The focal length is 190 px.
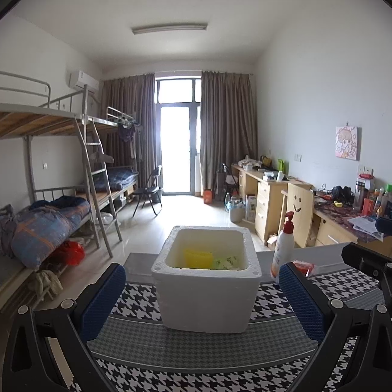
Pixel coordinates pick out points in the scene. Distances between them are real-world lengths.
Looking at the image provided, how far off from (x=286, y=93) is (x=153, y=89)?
2.61 m

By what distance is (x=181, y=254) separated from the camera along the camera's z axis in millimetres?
399

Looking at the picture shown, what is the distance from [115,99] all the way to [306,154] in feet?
12.33

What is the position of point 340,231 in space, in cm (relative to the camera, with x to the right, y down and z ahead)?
(78.0, 17.4, 76.7)

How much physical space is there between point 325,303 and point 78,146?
376.7cm

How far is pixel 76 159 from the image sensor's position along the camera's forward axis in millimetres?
2869

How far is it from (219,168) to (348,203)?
271.2cm

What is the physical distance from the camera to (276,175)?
2.06m

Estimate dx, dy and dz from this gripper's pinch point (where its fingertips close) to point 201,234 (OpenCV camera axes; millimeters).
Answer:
(9, 42, 283)

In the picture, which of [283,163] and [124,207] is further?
[124,207]

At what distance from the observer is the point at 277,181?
1.87 m

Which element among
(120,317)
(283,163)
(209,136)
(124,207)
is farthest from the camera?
(209,136)

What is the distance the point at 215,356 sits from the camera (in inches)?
9.42

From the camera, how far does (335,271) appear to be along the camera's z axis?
43.2 cm

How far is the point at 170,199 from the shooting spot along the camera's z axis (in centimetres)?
380.5

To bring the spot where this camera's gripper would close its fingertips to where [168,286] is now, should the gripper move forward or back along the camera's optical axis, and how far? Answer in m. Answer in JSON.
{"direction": "forward", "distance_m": 0.141}

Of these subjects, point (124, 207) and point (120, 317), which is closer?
point (120, 317)

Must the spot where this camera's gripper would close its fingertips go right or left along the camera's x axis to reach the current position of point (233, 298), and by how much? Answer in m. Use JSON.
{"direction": "right", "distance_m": 0.056}

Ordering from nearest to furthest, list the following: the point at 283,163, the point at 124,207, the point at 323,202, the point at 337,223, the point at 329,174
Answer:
the point at 337,223 → the point at 323,202 → the point at 329,174 → the point at 283,163 → the point at 124,207

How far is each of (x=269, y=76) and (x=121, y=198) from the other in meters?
3.43

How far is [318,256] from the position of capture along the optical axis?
0.53 m

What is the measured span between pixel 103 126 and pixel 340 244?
2.83 m

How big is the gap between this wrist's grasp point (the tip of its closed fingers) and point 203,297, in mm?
183

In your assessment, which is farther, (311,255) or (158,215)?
(158,215)

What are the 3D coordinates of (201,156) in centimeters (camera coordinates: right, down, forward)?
(10.5, -80.6, 375.2)

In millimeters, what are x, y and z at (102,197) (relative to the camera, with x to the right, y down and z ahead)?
(-1258, 0, 2276)

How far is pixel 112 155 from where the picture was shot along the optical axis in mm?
3677
